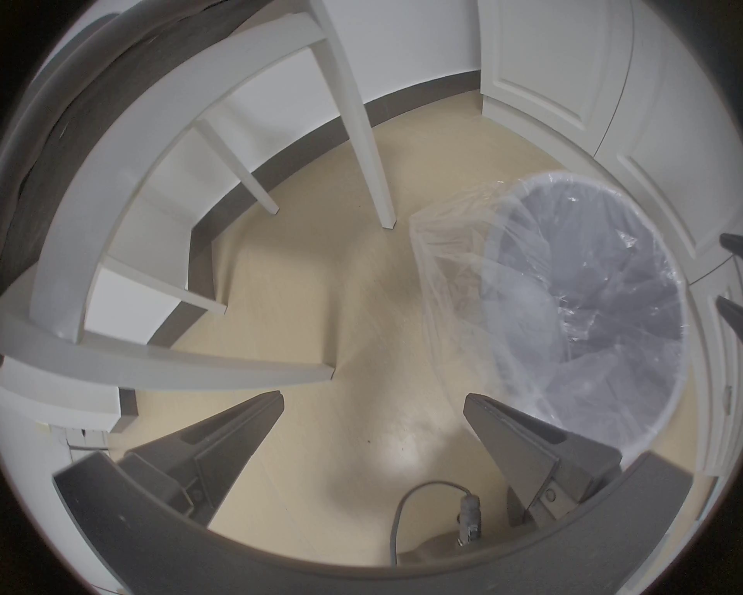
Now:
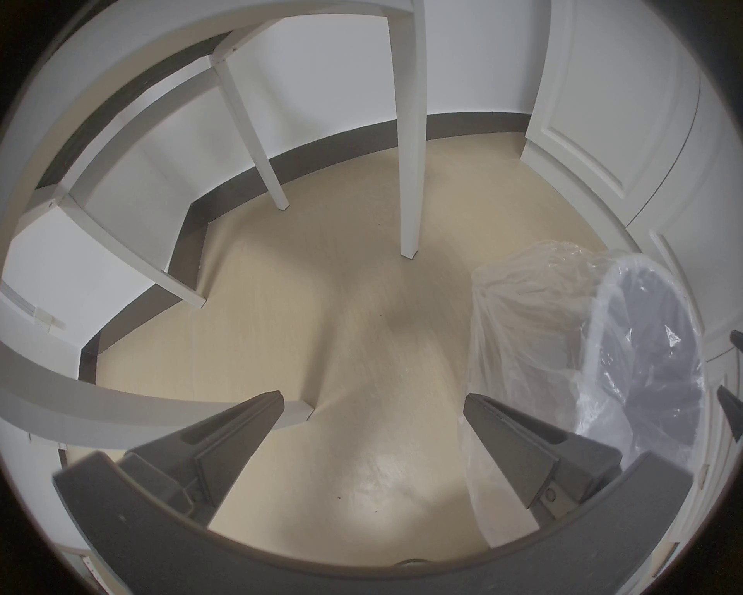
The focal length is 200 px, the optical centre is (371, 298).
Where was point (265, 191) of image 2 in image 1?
[255, 201]
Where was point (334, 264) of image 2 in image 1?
[328, 248]
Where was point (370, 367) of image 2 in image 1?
[373, 324]
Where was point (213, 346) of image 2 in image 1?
[242, 342]
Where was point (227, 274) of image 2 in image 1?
[240, 280]
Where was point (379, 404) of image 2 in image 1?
[386, 353]
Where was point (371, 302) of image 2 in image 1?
[365, 271]
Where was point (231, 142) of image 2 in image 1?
[214, 167]
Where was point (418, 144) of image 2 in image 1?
[365, 133]
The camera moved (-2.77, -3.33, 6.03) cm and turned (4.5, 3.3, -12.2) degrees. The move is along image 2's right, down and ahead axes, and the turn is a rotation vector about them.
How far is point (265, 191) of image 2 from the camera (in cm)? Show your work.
In image 1: (255, 201)
Lens distortion: too large to triangulate
Depth by eye: about 54.1 cm
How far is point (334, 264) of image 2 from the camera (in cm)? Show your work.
In image 1: (328, 248)
Lens distortion: small
With the camera's turn undone = (328, 248) rotated by (-4.5, -3.3, 12.2) degrees = (327, 255)
Shift in y = 255 - 264 = -9 px, too small to triangulate
Depth by eye: about 39.1 cm
